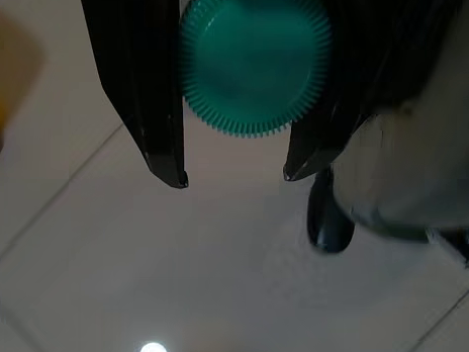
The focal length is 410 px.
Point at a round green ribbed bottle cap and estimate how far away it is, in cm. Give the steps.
Position in the image: (255, 40)
Opposite edges: (180, 60), (327, 60)
Size in pixels = 327 - 180 = 147 px
Actual size ≈ 2.6 cm
Depth = focal length * actual size / size in pixels = 410 * 2.6 / 147 = 7.3 cm
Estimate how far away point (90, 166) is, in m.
0.641
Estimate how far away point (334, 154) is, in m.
0.089
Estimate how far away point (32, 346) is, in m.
0.626
